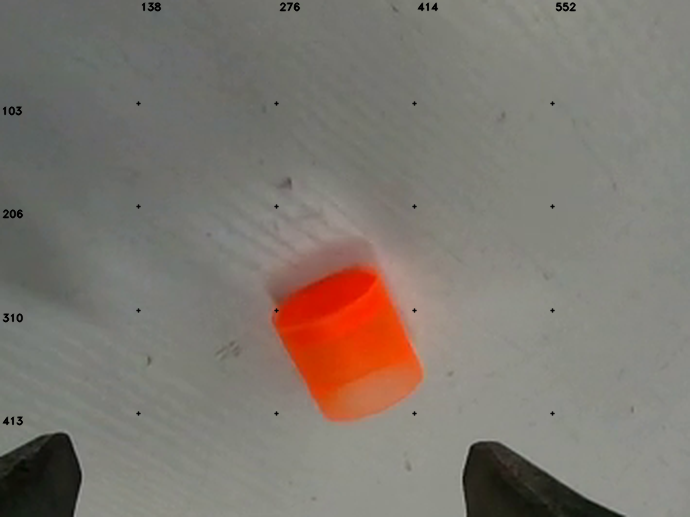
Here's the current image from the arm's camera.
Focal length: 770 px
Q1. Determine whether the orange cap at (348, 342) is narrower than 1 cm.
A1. No.

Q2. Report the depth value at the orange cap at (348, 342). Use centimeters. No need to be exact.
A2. 17 cm.

